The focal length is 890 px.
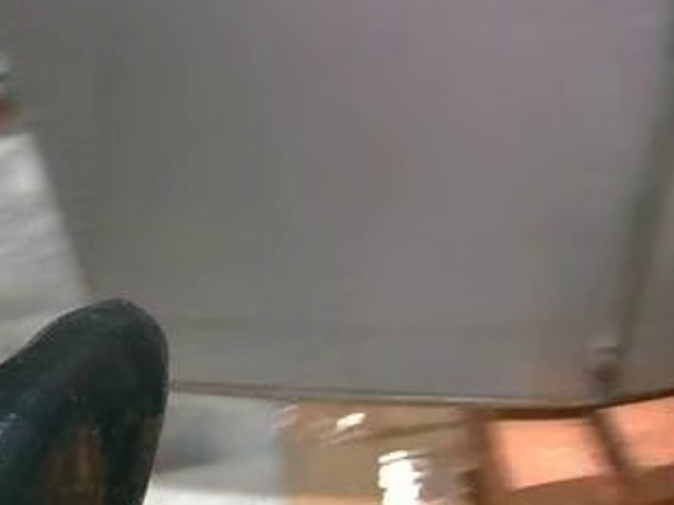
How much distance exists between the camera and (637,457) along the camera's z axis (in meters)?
0.765

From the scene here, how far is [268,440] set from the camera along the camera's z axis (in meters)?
1.032

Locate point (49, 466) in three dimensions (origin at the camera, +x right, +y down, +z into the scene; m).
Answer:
(-0.022, 0.017, 0.068)

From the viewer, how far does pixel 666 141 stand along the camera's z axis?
613 mm

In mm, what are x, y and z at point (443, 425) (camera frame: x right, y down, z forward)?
(125, 203, 1019)

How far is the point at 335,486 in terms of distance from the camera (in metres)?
0.969

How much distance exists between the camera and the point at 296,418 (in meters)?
1.056

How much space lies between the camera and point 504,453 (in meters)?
0.776

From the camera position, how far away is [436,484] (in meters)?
0.956

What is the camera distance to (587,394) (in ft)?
2.598

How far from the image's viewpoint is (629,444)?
2.536ft
